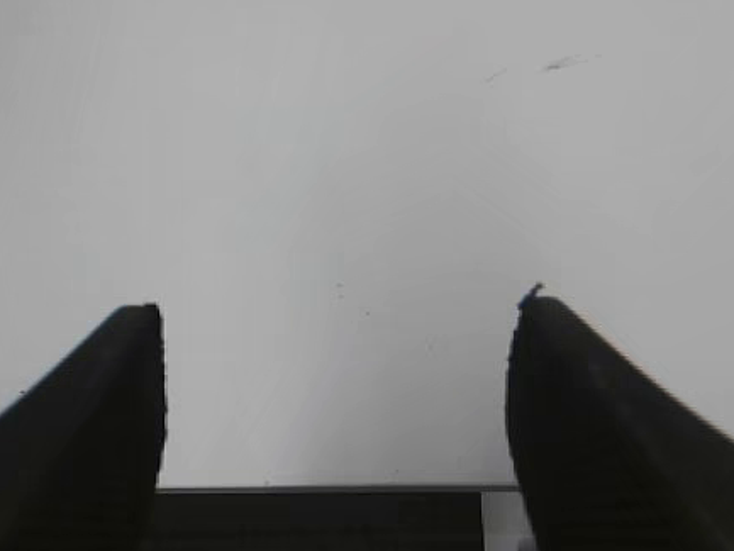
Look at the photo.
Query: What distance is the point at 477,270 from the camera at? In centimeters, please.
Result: Close to 28.9 centimeters.
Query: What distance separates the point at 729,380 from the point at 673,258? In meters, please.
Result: My estimate is 0.043 meters.
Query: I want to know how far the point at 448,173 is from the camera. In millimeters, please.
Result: Roughly 300 millimeters.
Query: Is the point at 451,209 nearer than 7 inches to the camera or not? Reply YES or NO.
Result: NO
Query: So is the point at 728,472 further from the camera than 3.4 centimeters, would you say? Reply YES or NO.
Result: YES
